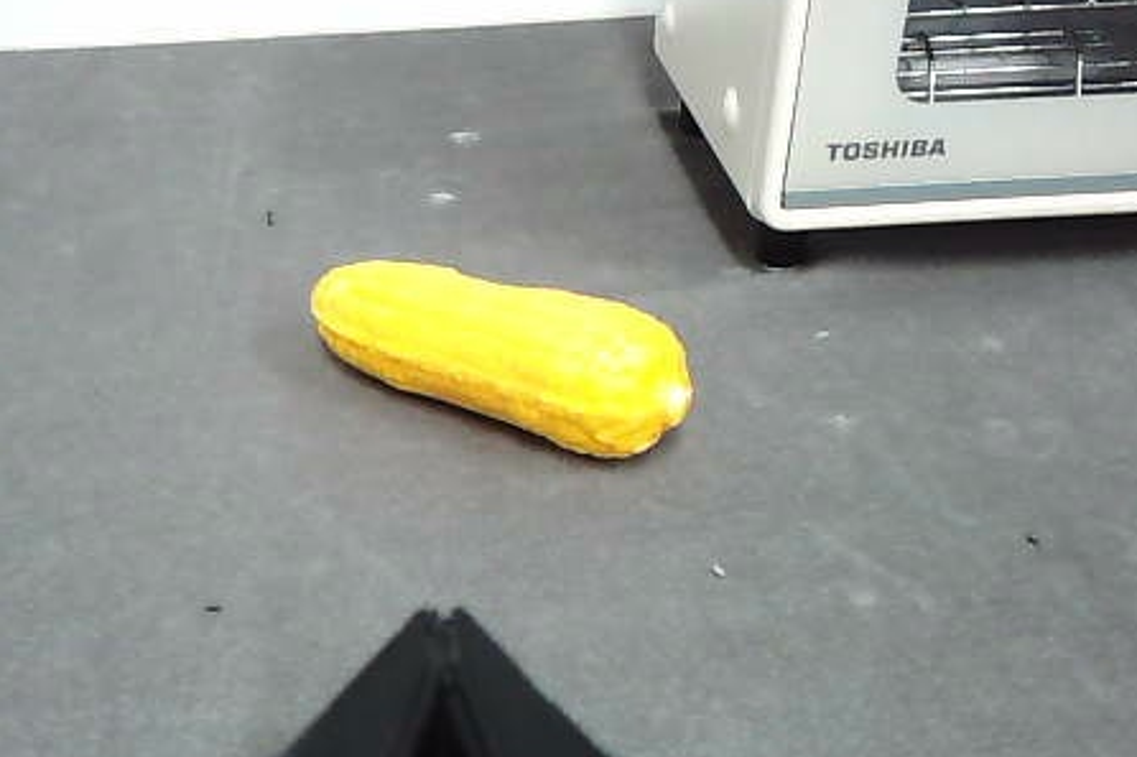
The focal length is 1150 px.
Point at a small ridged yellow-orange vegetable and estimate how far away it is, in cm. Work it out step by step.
Location: (587, 373)
Endpoints: (485, 413), (517, 287)
Size in the image = √((517 − 485)² + (413 − 287)²) = 130 px
Physical size ≈ 4.0 cm
Distance from the camera = focal length × physical size ÷ size in the image = 1150 × 4.0 ÷ 130 = 35.4 cm
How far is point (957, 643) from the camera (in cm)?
28.0
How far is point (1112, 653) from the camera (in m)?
0.27
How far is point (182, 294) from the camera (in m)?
0.45
